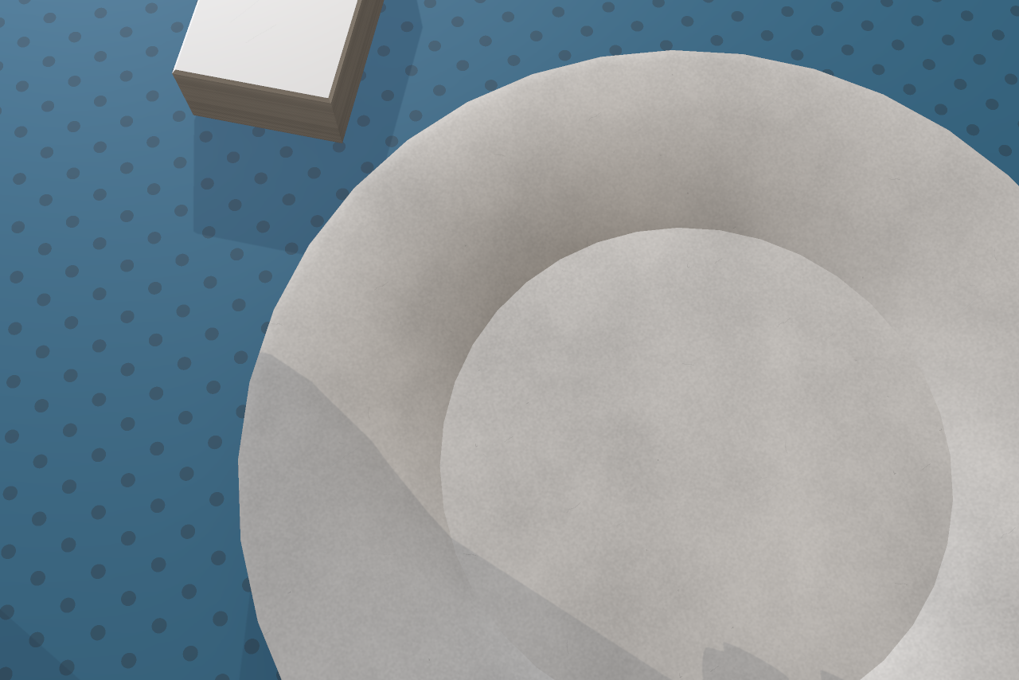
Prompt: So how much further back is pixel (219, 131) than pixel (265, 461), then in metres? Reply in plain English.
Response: About 0.044m.

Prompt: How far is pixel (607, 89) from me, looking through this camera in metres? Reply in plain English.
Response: Roughly 0.296m from the viewpoint.

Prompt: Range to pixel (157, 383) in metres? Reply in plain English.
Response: Around 0.284m.

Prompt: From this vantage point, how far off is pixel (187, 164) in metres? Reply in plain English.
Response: I'd say 0.304m.

